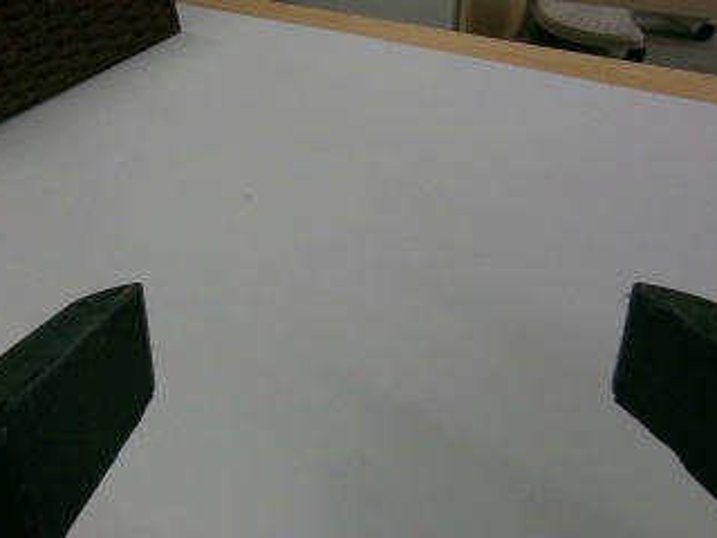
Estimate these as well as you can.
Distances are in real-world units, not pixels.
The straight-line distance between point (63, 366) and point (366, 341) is 167 mm.
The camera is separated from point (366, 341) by 225 mm.
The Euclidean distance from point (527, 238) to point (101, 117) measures 341 mm.
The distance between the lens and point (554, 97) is 369 mm.
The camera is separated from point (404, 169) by 316 mm.
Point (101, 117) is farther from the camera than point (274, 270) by 128 mm.
